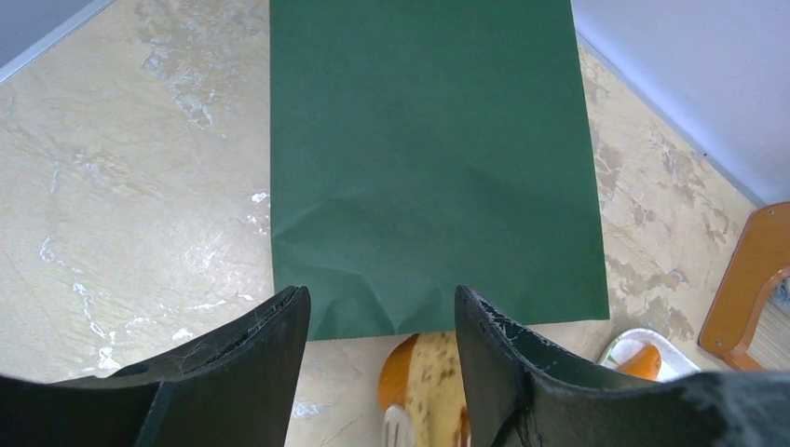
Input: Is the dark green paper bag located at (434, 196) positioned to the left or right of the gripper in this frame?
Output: right
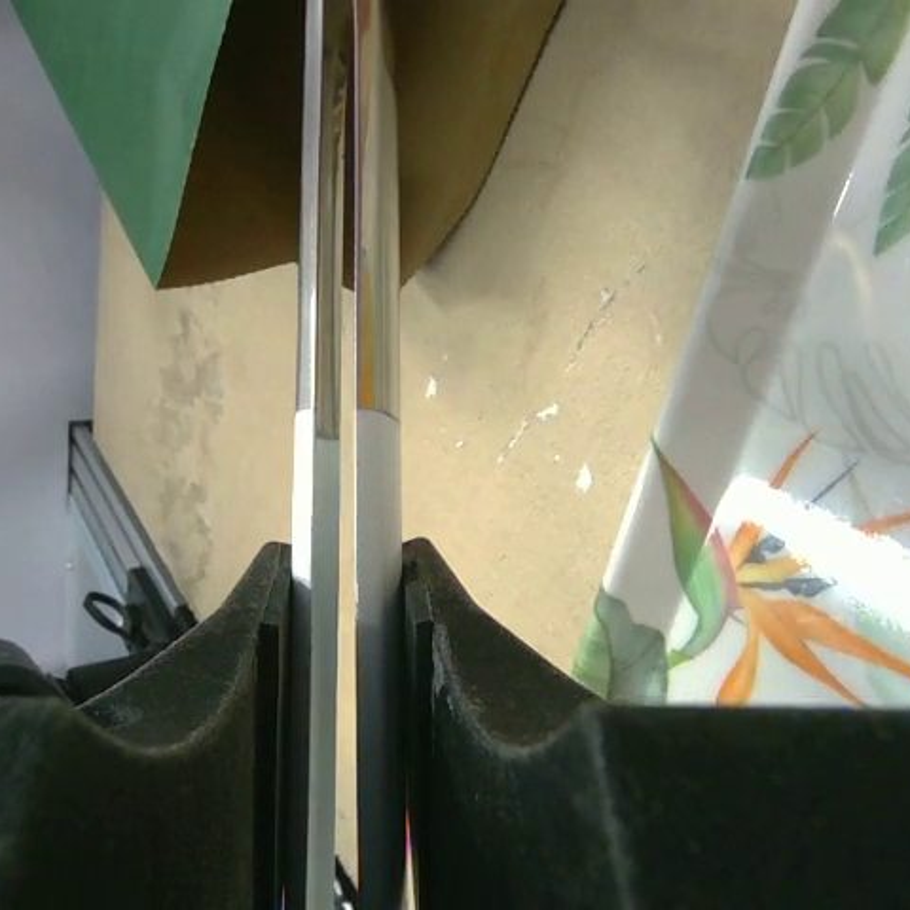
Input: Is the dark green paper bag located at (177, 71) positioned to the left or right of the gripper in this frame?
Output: left
